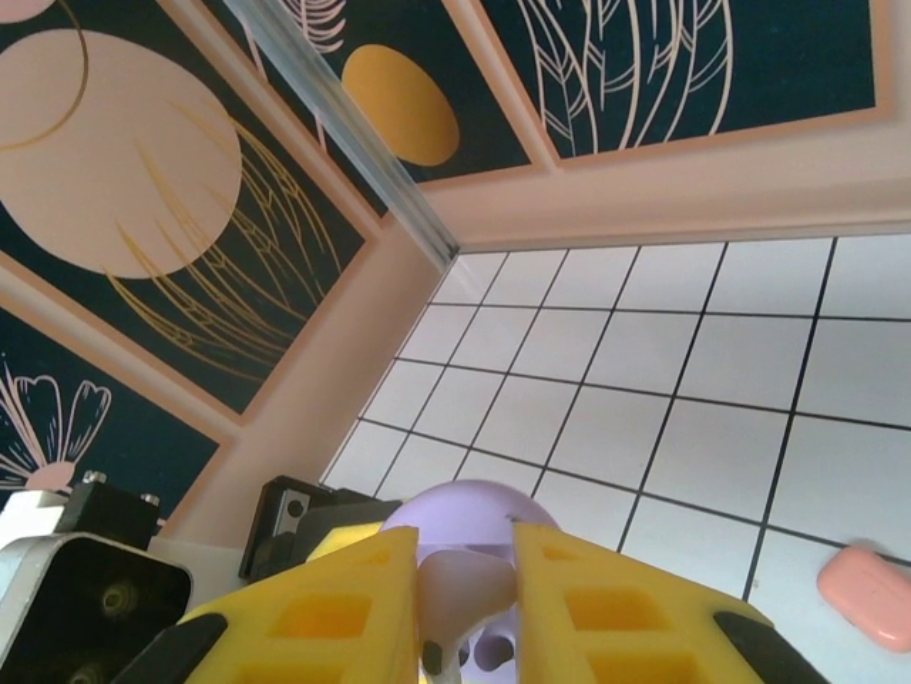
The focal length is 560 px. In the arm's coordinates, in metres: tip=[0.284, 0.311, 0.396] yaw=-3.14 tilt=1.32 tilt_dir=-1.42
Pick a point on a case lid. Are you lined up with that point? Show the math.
Case lid: at (457, 509)
Going straight down, the gripper lands: below the picture
Error right in the picture ≈ -0.011 m
Error up in the picture ≈ 0.019 m
Picture right, in the arm's axes = (cos(yaw), sin(yaw)) = (cos(-3.14), sin(-3.14)) = (-1.000, -0.002)
Picture up, in the arm's axes = (-sin(yaw), cos(yaw)) = (0.002, -1.000)
Move = error right × picture right + error up × picture up = -0.011 × (-1.000, -0.002) + 0.019 × (0.002, -1.000) = (0.011, -0.019) m
Target = tip + move = (0.284, 0.311) + (0.011, -0.019) = (0.295, 0.292) m
Length of the move = √(0.011² + (-0.019)²) = 0.022 m
Lined up (within 0.02 m)? 0.022 ≥ 0.02, so no
